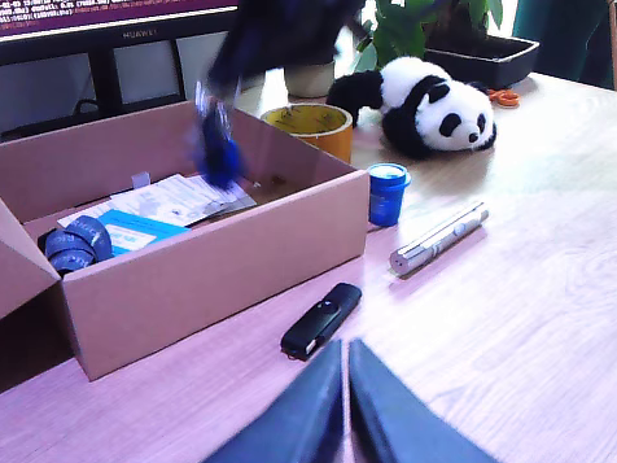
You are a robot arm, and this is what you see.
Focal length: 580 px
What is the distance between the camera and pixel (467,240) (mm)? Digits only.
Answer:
444
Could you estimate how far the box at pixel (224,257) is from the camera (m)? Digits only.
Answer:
0.338
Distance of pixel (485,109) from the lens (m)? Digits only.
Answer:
0.571
